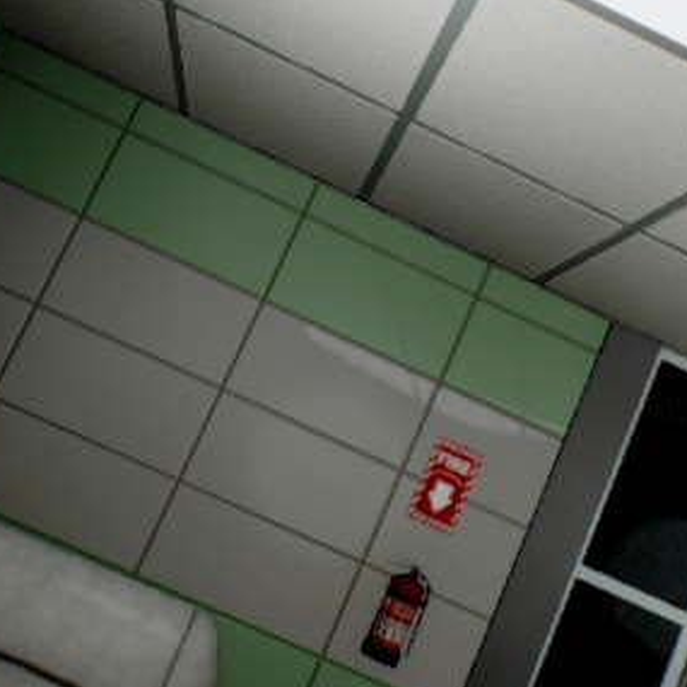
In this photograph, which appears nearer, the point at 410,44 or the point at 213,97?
the point at 410,44

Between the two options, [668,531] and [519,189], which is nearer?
[519,189]

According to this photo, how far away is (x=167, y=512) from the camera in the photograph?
3717 mm

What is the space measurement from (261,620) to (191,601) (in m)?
0.35

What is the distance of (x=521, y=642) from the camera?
152 inches

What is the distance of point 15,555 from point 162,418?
915mm

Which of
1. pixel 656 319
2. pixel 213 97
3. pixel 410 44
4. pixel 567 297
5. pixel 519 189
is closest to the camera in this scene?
pixel 410 44

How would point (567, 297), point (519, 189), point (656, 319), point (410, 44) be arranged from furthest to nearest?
point (567, 297)
point (656, 319)
point (519, 189)
point (410, 44)

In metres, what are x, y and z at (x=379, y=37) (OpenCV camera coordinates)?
(0.11, -1.01, 2.61)

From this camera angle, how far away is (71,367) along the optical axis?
147 inches

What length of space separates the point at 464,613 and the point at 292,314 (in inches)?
68.6

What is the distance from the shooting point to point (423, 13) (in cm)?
240

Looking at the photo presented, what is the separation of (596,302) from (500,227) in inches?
29.4

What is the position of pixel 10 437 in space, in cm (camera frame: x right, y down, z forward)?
(-162, 46, 366)

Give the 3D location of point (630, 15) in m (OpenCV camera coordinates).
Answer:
(0.74, -0.84, 2.07)

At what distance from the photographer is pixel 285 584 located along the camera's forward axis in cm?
375

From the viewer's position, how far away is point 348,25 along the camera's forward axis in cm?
262

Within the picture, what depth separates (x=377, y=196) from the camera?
3.89 meters

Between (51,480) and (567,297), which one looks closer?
(51,480)

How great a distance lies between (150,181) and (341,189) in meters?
0.97

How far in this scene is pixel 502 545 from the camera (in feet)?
12.9

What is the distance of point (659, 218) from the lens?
2985mm

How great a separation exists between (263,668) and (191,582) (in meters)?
0.55
